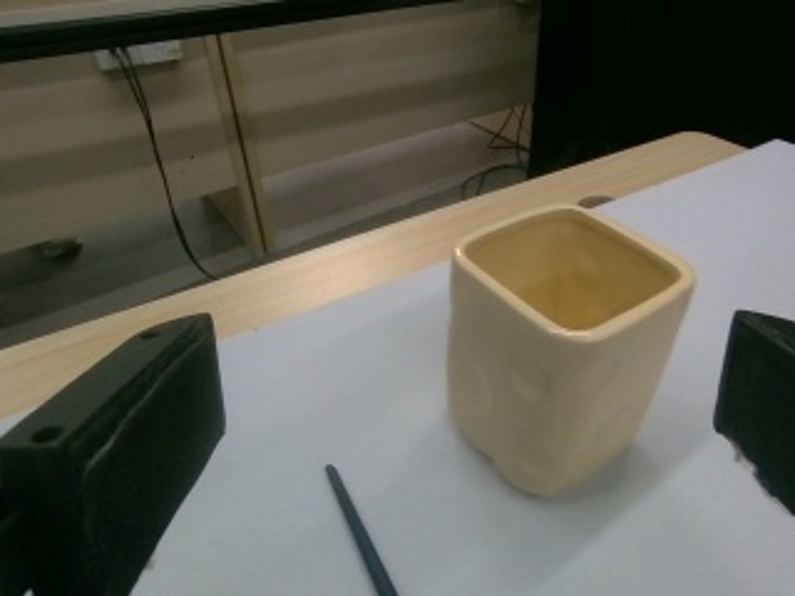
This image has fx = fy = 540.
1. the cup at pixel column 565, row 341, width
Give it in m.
0.104
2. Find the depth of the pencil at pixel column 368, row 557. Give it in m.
0.240
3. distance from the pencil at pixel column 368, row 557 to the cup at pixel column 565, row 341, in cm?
13.3
